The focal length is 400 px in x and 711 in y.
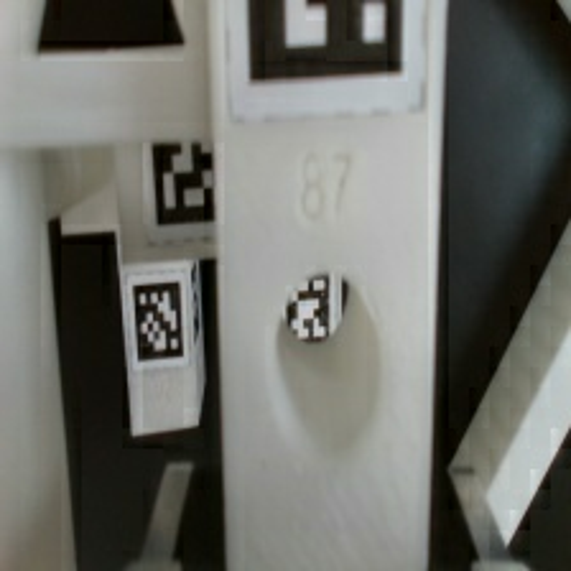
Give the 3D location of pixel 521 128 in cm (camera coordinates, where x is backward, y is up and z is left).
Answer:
(-20.3, 4.3, -11.6)

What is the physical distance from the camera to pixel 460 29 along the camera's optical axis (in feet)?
0.645

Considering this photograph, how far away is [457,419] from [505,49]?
0.362 ft

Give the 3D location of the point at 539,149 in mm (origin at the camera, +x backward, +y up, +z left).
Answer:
(-205, 38, -126)

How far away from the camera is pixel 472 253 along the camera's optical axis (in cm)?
21.1

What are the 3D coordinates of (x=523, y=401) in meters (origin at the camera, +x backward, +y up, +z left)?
(-0.196, -0.033, -0.114)

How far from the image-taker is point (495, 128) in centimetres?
20.3

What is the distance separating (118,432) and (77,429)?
0.071 feet

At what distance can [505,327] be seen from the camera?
0.711ft

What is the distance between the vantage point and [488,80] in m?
0.200

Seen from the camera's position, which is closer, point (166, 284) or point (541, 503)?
point (166, 284)

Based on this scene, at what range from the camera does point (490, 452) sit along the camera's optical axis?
20.4 cm

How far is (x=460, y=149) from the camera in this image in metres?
0.204

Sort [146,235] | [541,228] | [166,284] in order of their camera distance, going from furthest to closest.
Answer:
[541,228] > [166,284] > [146,235]

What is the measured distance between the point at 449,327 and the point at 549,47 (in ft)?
0.299

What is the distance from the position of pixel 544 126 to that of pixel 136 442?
233 mm

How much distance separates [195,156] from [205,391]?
0.122 meters

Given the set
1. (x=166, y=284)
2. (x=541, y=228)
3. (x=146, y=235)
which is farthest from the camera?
(x=541, y=228)

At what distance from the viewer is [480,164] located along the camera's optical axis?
0.205 metres

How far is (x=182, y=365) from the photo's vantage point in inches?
7.52

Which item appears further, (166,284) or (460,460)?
(460,460)

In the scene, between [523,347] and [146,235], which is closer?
[146,235]

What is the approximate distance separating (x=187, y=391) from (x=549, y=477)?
0.203 meters
